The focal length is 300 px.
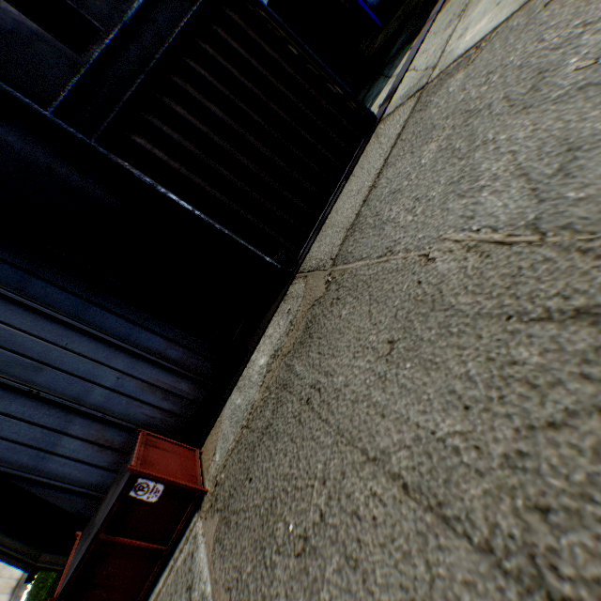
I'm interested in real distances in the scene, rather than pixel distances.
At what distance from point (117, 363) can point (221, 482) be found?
9.66 ft

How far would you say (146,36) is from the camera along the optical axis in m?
5.58

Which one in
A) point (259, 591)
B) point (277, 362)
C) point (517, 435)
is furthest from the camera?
point (277, 362)

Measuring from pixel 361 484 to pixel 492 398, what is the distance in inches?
48.5

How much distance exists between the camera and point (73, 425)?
5375 millimetres

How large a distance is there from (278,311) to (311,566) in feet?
14.5

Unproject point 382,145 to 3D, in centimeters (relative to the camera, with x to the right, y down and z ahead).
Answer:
(174, -330, 637)

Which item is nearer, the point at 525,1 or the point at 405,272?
the point at 405,272

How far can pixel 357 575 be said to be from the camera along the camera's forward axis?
6.79 ft

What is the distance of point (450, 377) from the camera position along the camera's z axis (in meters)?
2.26

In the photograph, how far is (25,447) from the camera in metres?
5.11

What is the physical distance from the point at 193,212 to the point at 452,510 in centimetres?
593

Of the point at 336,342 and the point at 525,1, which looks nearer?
the point at 336,342

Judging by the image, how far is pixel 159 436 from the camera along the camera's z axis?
5.42 metres

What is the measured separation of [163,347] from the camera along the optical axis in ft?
19.5

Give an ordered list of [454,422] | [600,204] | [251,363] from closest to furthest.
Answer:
1. [454,422]
2. [600,204]
3. [251,363]

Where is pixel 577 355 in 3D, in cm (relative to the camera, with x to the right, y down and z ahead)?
(156, 31, 168)

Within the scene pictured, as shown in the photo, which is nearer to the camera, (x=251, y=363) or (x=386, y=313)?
(x=386, y=313)

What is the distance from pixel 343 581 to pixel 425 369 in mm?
1638

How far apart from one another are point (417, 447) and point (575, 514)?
0.91 metres

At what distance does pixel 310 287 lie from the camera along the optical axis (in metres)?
5.55

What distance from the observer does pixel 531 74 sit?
346 centimetres

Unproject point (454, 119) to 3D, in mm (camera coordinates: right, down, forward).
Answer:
(2213, -2590, 4305)
